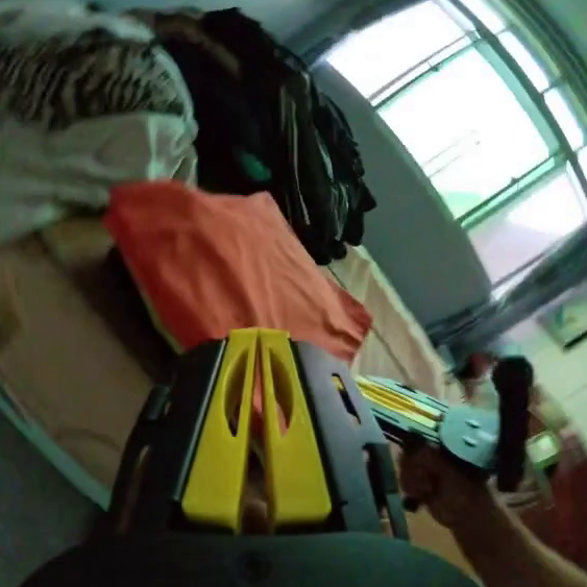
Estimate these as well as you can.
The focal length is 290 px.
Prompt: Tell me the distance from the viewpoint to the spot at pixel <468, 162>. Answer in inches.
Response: 113.9

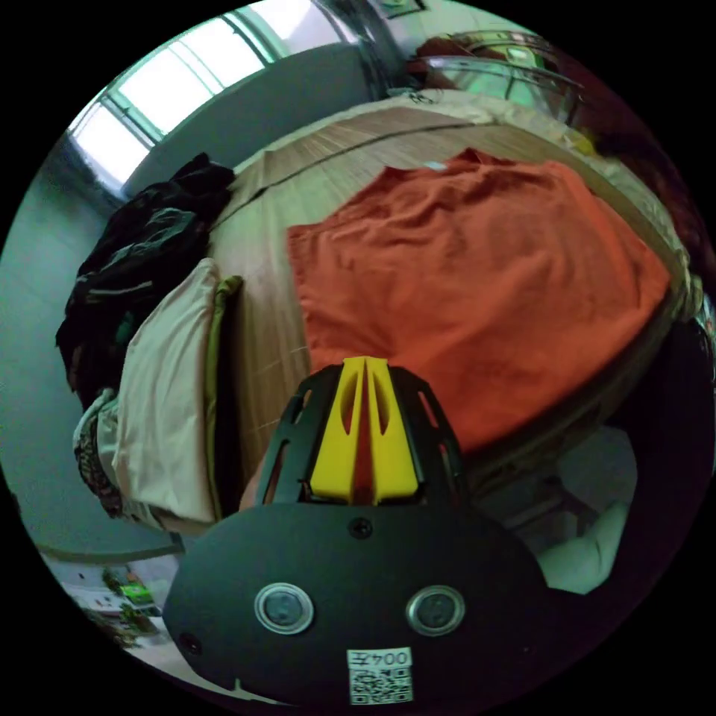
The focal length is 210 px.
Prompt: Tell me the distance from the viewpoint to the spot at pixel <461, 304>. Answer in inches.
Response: 9.2

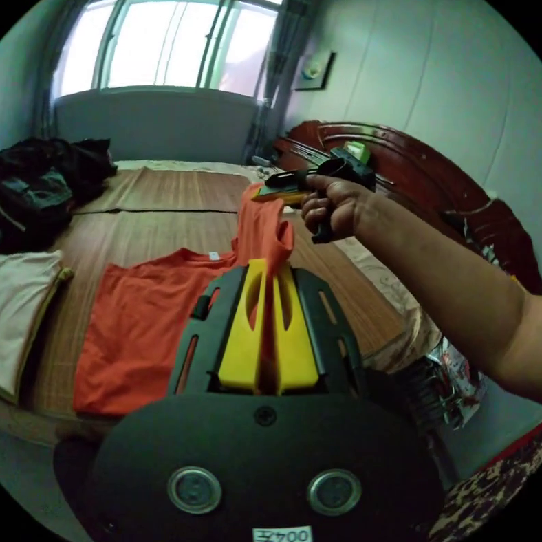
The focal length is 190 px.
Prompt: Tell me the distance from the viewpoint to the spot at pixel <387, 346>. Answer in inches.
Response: 24.8

